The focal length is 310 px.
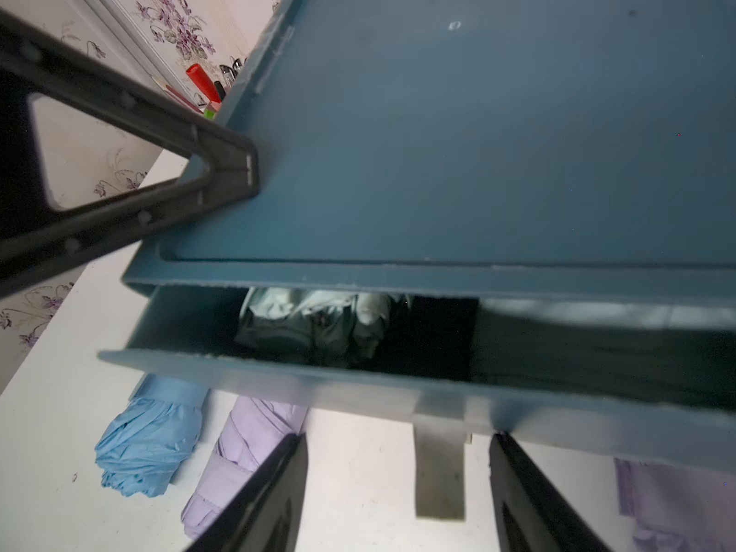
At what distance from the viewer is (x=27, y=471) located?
1.205 ft

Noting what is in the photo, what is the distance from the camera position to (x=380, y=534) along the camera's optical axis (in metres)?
0.23

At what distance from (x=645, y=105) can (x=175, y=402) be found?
1.203ft

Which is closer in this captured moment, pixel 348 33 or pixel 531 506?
pixel 531 506

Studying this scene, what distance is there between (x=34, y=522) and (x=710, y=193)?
0.54 m

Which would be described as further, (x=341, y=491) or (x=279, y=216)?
(x=341, y=491)

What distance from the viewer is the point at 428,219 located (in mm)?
79

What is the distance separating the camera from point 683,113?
0.222 feet

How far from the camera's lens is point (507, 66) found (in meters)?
0.10

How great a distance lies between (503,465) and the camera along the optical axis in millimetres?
83

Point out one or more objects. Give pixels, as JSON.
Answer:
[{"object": "green umbrella", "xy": [315, 325]}]

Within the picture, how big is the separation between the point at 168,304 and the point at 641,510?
25.7cm

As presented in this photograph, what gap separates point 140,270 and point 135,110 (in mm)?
41

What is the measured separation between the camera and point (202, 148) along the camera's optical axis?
9.8 cm

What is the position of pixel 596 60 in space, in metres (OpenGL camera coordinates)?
(0.066, 0.058, -0.084)

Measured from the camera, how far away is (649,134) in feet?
0.22

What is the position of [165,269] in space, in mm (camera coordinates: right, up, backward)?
(-58, 2, -94)

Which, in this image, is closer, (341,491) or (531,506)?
(531,506)
